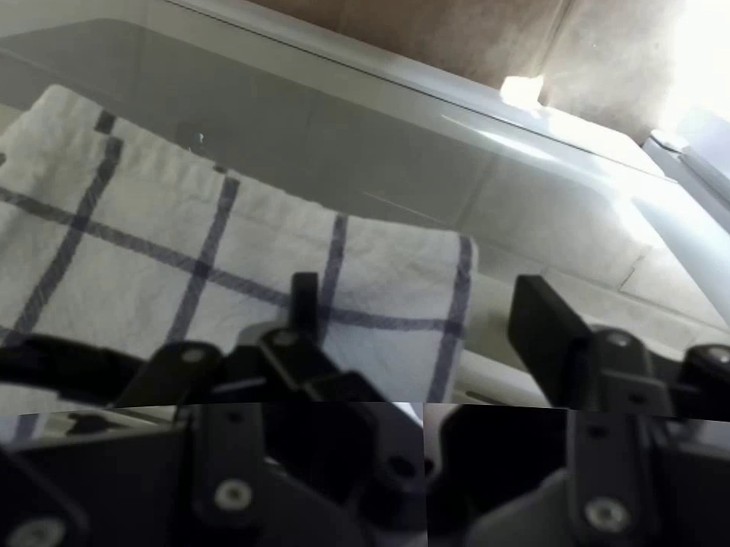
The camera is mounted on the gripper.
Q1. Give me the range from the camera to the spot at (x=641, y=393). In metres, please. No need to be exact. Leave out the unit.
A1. 0.11

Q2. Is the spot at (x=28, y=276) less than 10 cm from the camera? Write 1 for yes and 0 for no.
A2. 0

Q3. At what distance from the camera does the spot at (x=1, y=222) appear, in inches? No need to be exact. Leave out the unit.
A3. 6

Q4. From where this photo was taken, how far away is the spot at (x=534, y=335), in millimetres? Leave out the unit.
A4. 157

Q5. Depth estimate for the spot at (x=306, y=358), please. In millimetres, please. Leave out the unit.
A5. 113

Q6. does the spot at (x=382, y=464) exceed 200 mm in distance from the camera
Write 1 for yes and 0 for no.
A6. 0

